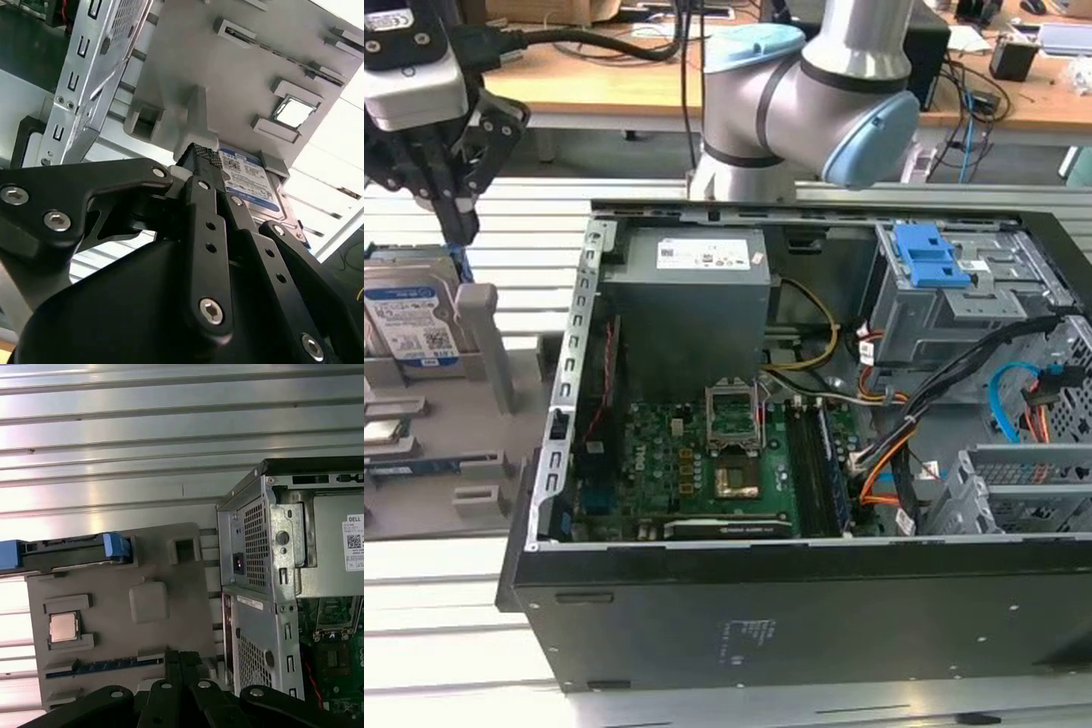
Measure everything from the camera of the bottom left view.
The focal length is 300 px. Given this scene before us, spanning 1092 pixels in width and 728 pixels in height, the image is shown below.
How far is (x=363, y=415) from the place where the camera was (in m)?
0.41

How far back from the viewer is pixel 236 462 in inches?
15.50

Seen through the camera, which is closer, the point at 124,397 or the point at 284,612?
the point at 284,612

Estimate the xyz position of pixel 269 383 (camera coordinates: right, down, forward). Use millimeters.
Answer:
(115, -214, 404)

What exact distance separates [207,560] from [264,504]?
0.556ft

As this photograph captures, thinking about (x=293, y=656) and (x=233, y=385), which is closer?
(x=293, y=656)

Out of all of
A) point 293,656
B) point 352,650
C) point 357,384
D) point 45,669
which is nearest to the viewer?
point 293,656

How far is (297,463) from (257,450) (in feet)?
0.63

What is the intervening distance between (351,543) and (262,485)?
0.263ft

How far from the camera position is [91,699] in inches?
3.87

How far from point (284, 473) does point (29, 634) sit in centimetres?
33.7

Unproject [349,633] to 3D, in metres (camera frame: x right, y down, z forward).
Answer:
(0.202, 0.105, 0.372)

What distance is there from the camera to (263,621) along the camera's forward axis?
0.23 metres

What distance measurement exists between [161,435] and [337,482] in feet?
0.77

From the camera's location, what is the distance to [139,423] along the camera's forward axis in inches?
15.14

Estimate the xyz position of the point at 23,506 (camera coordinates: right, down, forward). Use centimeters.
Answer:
(-20.0, -5.0, 36.6)

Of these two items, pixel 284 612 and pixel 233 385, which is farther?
pixel 233 385

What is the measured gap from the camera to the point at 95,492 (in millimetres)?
375

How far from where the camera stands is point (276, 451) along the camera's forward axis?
0.40 metres

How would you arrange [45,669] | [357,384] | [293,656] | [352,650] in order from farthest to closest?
[357,384] → [352,650] → [45,669] → [293,656]

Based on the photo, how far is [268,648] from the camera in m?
0.23

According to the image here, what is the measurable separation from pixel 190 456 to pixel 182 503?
0.202 ft

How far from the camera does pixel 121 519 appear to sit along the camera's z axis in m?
0.38
